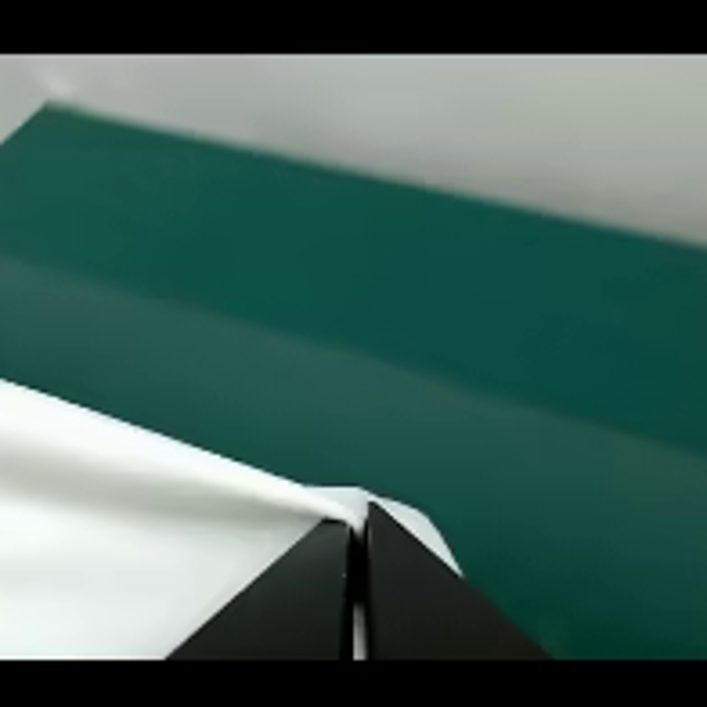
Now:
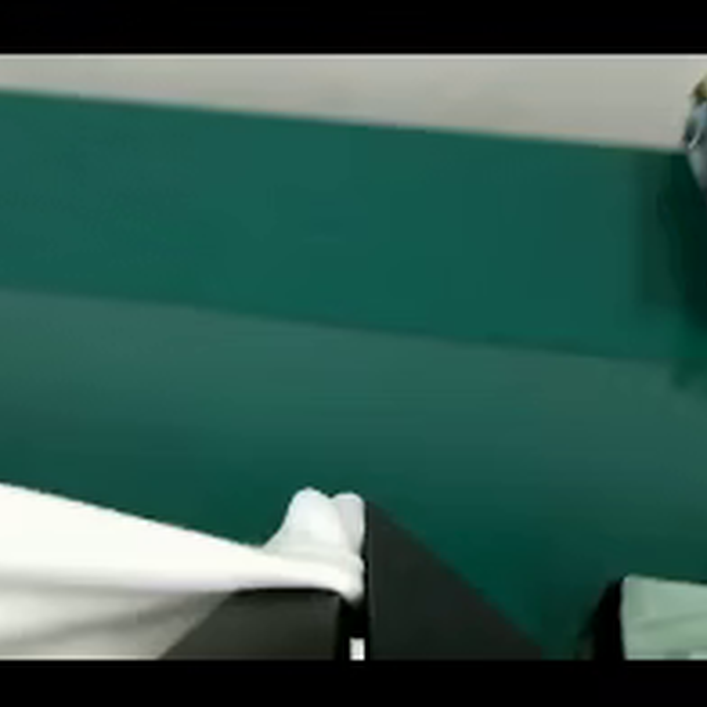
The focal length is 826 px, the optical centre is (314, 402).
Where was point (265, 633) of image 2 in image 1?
on the gripper
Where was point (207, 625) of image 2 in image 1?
on the gripper
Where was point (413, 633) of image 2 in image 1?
on the gripper
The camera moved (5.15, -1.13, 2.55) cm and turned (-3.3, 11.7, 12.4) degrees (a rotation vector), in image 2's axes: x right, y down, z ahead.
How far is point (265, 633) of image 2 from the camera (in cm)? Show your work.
Same point in image 1: it moves with the camera, so can't triangulate
Estimated depth ≈ 11.0 cm
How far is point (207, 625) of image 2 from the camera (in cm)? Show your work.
Same point in image 1: it moves with the camera, so can't triangulate
Estimated depth ≈ 11.3 cm
